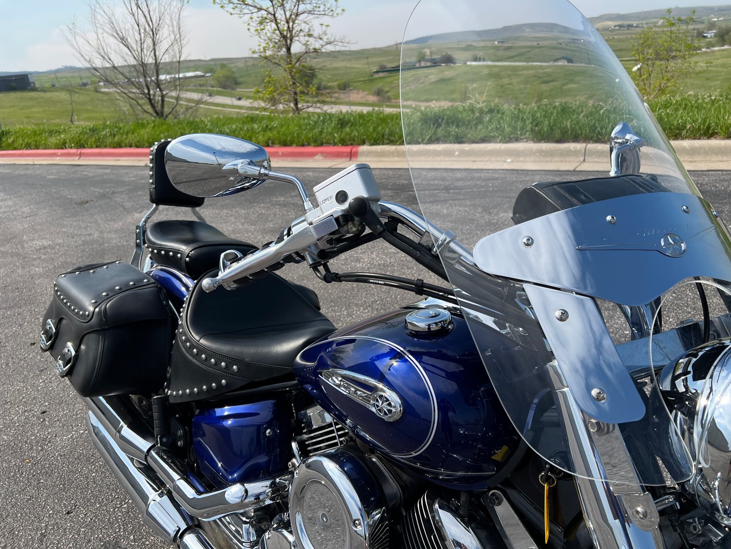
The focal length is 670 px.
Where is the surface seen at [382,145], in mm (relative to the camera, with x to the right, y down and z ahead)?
(204, -1515, 7949)

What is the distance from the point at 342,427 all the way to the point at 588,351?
0.83 metres

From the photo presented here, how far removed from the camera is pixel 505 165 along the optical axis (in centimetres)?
142

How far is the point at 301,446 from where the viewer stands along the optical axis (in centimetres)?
183

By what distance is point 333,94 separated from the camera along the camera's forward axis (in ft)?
45.9

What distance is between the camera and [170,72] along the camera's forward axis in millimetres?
16047

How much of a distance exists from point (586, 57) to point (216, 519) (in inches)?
59.4

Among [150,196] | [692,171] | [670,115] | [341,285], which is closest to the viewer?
[150,196]

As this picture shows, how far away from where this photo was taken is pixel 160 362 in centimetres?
207

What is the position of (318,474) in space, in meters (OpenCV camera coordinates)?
(-0.11, 0.44, 1.50)

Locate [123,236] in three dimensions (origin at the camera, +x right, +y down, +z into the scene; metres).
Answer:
(-2.14, -0.34, 5.96)

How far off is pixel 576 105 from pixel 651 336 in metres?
0.56

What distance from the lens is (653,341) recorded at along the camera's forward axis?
123cm

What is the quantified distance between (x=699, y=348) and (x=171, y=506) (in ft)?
5.12

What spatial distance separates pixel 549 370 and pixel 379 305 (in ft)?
8.87

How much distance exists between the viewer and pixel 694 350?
1142 mm

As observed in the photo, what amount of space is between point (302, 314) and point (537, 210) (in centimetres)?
98

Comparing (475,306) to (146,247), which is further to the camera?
(146,247)

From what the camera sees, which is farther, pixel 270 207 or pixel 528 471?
pixel 270 207

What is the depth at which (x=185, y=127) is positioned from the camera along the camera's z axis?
11289 millimetres

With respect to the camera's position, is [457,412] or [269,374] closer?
[457,412]

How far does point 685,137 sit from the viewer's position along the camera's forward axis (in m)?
6.21

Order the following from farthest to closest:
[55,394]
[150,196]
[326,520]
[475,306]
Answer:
[55,394]
[150,196]
[326,520]
[475,306]
